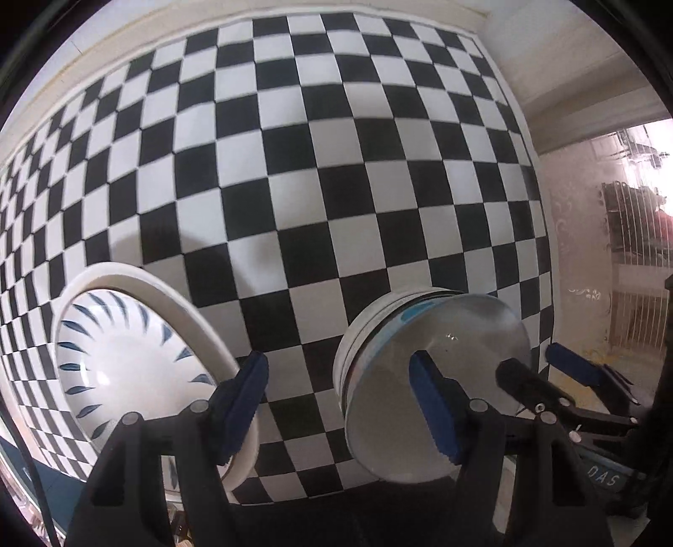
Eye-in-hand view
pixel 307,410 depth estimate (mm)	210
pixel 539,301 vs pixel 338,279 farther	pixel 539,301
spatial distance pixel 307,410 to pixel 342,96 (mm)	287
